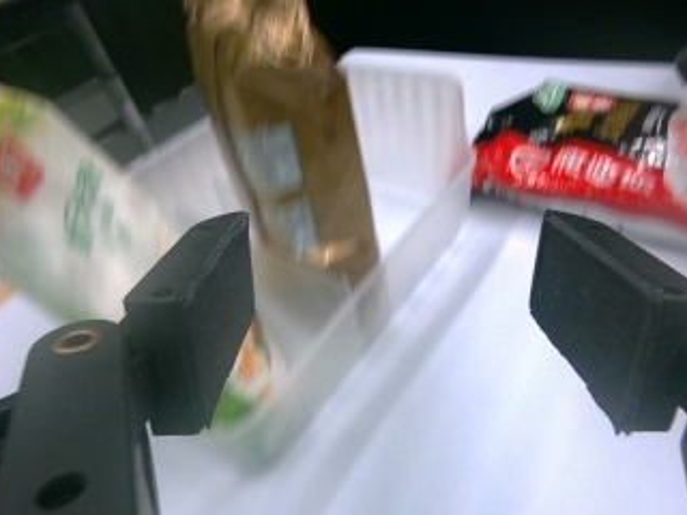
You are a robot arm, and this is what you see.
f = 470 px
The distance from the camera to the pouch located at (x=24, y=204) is 7.4 in.
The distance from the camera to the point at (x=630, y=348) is 3.0 in.
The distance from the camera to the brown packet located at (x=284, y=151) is 7.1 in.
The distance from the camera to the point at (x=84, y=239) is 7.6 in.
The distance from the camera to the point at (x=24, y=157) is 7.4 in.
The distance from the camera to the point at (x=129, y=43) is 79.0 in.
